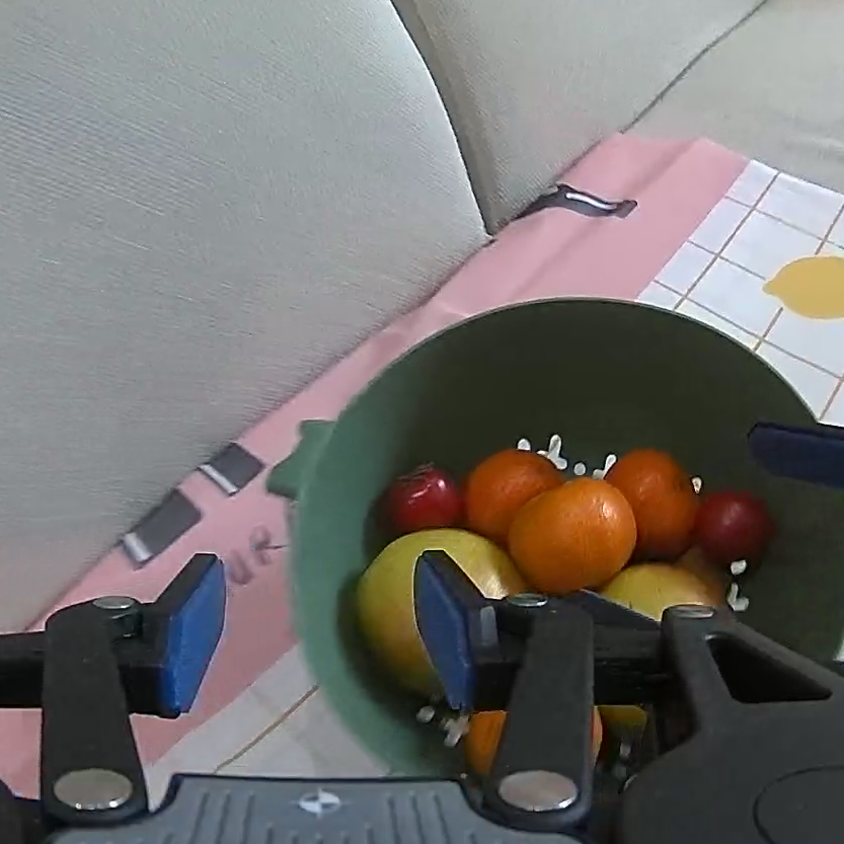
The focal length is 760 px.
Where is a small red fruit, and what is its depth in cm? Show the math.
Position in the image: (424, 497)
Opposite edges: (384, 504), (459, 493)
Size in the image = √((459 - 384)² + (504 - 493)²) = 76 px
Real size ≈ 3.1 cm
Depth = focal length × real size / size in the image = 760 × 3.1 / 76 = 31.0 cm
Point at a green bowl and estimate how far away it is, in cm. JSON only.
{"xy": [598, 374], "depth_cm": 30.1}
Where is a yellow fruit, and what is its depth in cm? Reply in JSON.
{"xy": [823, 287], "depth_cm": 34.1}
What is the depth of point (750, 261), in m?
0.37
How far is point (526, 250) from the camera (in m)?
0.42
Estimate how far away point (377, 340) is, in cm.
42.3
